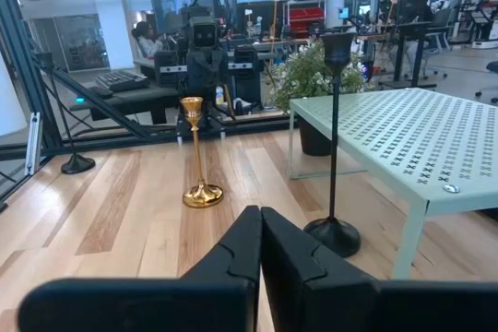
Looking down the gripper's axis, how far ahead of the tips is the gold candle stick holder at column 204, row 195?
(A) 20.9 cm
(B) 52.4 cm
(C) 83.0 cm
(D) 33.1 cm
(D) 33.1 cm
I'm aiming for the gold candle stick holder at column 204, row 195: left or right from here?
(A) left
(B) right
(A) left
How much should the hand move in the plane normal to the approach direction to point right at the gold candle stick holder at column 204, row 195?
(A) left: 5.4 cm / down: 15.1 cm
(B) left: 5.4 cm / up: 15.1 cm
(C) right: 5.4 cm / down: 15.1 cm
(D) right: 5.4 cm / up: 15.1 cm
(A) left: 5.4 cm / down: 15.1 cm
